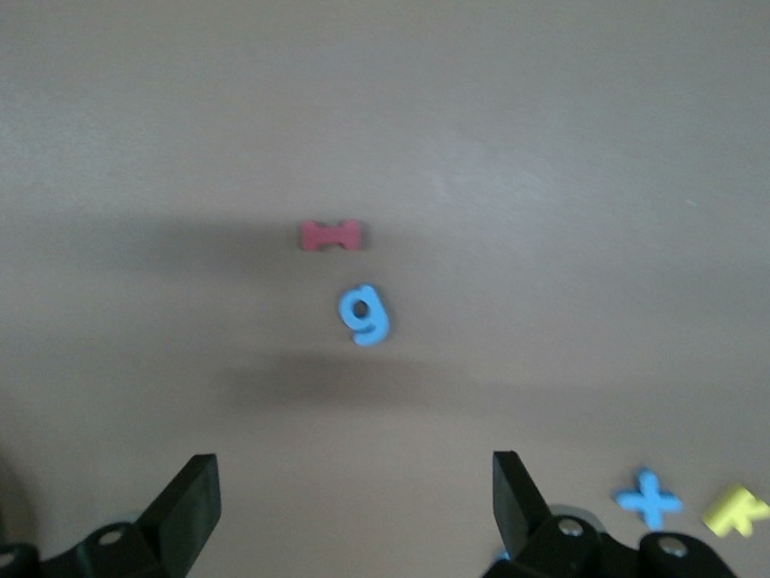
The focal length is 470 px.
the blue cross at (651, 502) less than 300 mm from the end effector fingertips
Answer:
yep
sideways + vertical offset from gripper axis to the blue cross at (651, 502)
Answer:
179 mm right, then 89 mm down
